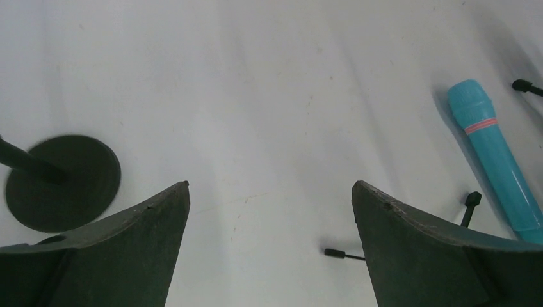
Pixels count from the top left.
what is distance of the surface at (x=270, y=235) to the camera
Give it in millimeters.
The depth is 309 mm.
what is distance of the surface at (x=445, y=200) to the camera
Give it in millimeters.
The depth is 348 mm.
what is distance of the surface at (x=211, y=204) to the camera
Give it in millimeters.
The depth is 314 mm.
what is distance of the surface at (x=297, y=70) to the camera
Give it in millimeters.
The depth is 395 mm.
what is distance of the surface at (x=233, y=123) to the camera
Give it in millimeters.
The depth is 354 mm.
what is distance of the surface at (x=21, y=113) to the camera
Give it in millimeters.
The depth is 328 mm.
